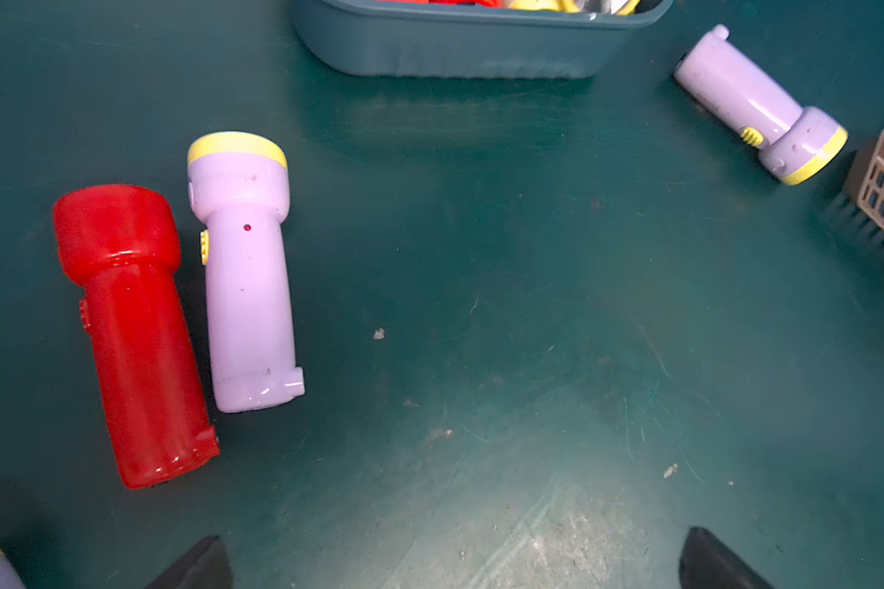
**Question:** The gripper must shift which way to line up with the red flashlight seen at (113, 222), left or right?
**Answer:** left

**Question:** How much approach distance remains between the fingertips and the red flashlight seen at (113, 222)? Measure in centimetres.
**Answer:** 11.3 cm

